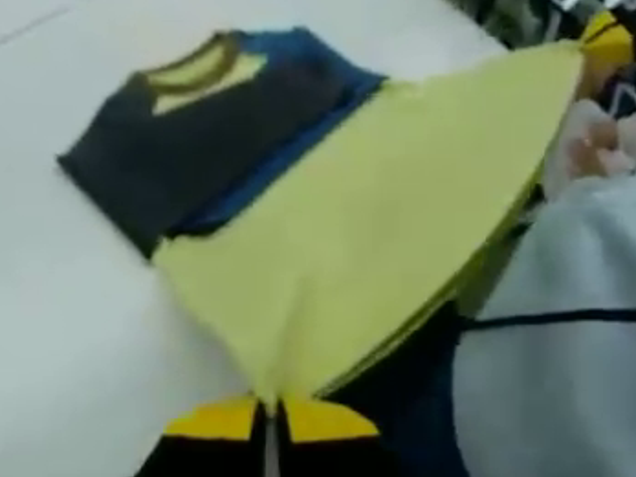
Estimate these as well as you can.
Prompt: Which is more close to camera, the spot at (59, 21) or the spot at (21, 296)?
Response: spot at (21, 296)

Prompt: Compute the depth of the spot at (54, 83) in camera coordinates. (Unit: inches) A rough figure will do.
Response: 14

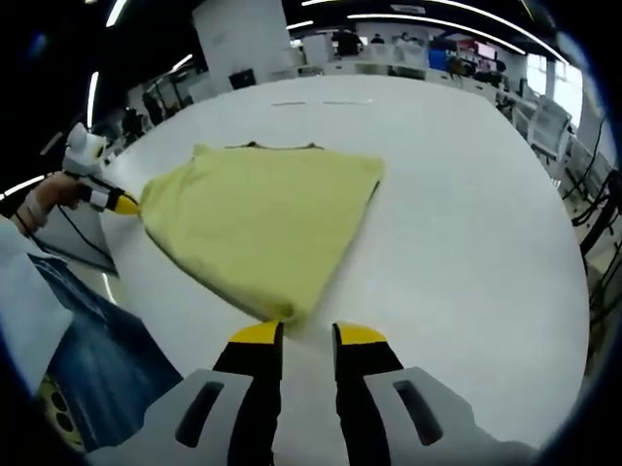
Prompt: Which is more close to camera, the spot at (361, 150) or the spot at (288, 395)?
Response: spot at (288, 395)

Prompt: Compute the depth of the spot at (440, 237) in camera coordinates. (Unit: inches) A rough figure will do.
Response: 6

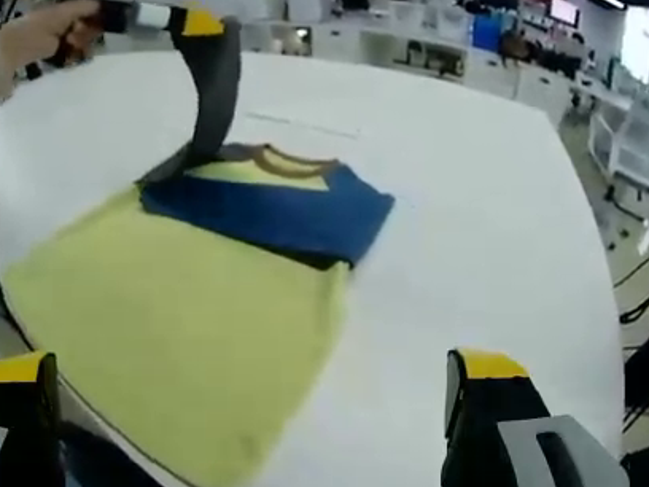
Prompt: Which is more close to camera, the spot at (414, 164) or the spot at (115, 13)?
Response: spot at (115, 13)

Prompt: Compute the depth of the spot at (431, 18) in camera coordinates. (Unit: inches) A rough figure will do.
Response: 77

